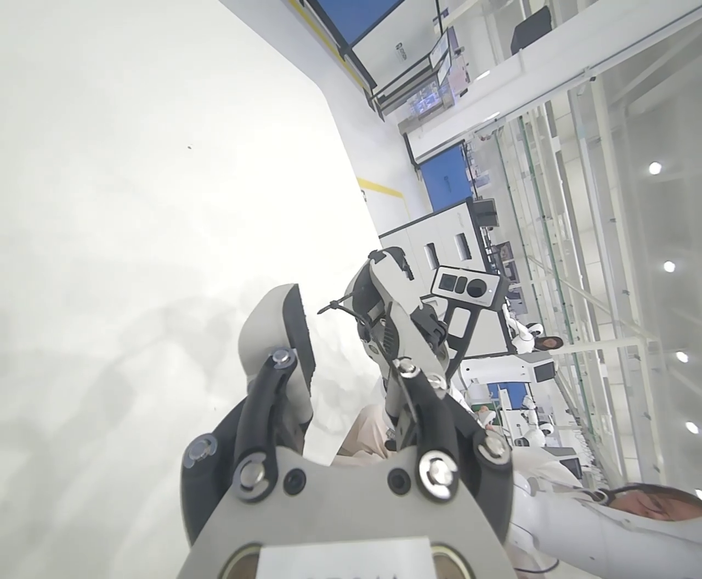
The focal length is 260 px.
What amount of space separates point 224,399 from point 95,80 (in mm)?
266

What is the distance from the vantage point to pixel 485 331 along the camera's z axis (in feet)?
3.686

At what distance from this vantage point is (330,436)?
302 mm

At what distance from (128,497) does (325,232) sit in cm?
37.6

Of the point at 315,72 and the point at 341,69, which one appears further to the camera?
the point at 341,69

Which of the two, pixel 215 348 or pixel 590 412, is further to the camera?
pixel 590 412

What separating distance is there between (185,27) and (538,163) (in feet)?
15.728

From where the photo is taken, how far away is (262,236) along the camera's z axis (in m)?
0.293

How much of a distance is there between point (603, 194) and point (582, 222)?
55.7 centimetres

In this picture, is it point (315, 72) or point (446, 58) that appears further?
point (446, 58)

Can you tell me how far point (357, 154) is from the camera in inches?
85.98

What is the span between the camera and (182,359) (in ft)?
0.621

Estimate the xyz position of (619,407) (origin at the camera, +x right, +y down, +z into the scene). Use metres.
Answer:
(3.894, 1.435, 3.363)

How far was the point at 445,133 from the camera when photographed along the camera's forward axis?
122.61 inches

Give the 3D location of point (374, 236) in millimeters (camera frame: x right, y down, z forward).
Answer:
(72, -163, 593)

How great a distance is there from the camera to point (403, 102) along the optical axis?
9.584 feet

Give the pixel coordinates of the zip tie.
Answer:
(336,306)

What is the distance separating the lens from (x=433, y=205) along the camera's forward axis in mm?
3984
